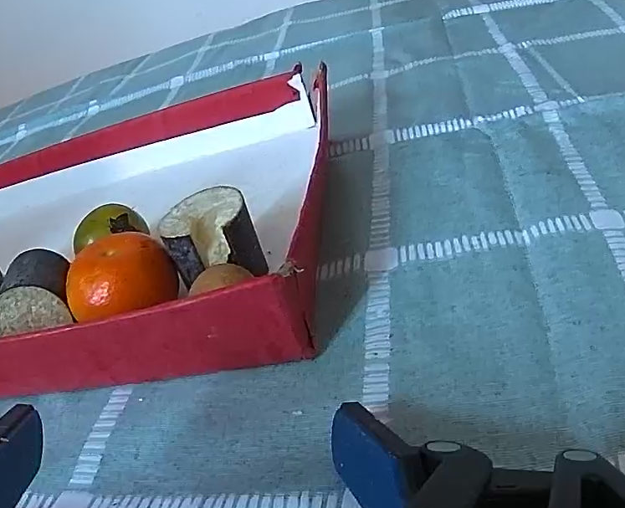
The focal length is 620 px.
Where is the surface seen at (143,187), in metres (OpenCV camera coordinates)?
(-0.096, -0.038, 0.346)

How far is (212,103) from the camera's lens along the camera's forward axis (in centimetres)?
34.7

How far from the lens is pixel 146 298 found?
8.68 inches

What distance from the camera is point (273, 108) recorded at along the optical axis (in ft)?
1.129

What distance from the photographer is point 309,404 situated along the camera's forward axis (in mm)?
184

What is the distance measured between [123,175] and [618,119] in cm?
27.9

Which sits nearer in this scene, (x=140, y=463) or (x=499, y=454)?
(x=499, y=454)

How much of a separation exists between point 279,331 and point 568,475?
0.119m

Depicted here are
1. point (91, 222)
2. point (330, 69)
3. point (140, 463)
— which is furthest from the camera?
point (330, 69)

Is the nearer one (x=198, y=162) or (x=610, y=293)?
(x=610, y=293)

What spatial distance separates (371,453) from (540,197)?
0.163 m

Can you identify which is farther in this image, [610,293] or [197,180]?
[197,180]

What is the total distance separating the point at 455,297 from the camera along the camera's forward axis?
0.205 metres

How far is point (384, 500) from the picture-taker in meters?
0.102

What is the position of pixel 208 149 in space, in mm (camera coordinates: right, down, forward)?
(-59, -60, 354)

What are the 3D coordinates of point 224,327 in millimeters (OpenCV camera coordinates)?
(-27, 23, 191)

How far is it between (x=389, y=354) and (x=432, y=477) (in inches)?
4.14

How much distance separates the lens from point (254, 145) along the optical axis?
34.7cm

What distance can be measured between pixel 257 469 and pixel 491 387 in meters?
0.070

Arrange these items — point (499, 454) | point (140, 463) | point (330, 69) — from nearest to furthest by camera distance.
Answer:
point (499, 454)
point (140, 463)
point (330, 69)

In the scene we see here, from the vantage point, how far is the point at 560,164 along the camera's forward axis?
0.835ft

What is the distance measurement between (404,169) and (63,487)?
198 millimetres

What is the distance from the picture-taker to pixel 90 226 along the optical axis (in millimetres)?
258
